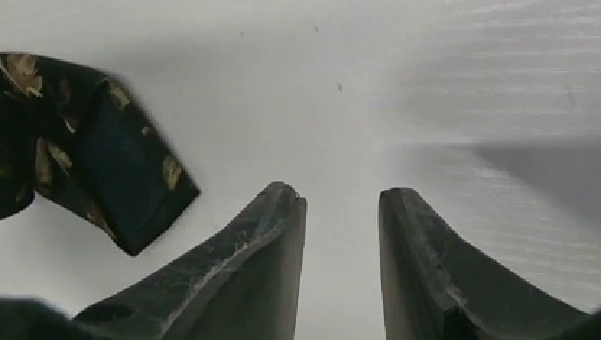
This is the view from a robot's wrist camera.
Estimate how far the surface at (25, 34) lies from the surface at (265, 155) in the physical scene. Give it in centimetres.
Roughly 14.9 cm.
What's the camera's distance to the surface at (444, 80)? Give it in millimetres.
Roughly 158 mm.
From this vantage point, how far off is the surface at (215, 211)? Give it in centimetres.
Roughly 24.3 cm.
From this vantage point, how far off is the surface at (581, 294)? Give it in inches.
Roughly 6.1 in.
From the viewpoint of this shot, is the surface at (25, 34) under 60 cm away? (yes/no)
Yes.
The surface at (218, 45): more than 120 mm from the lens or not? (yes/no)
Yes.
